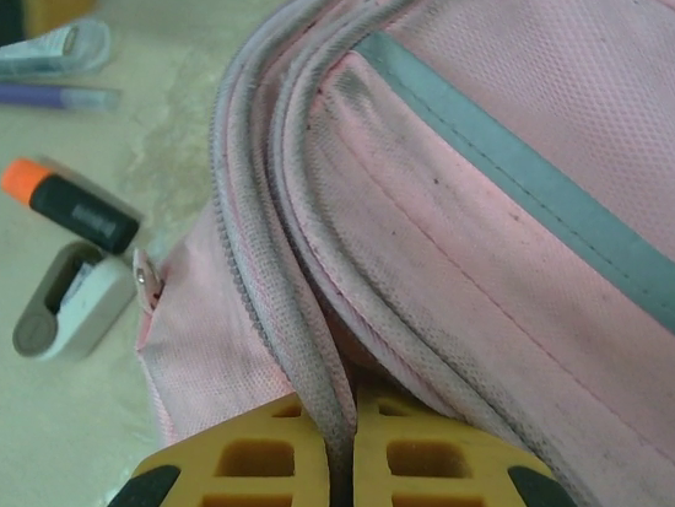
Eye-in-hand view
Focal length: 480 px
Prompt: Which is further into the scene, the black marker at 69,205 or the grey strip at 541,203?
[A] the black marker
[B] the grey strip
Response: [A]

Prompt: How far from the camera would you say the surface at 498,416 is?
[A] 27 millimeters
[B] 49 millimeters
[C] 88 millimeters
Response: [C]

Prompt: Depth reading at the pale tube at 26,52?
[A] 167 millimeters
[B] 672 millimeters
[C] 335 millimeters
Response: [C]

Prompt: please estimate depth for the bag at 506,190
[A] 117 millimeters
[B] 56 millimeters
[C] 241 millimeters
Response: [A]

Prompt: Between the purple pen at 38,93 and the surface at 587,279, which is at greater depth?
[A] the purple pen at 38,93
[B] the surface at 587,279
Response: [A]

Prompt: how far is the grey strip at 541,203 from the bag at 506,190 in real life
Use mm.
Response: 10 millimeters

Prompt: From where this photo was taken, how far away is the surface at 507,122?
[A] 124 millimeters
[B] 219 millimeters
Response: [A]

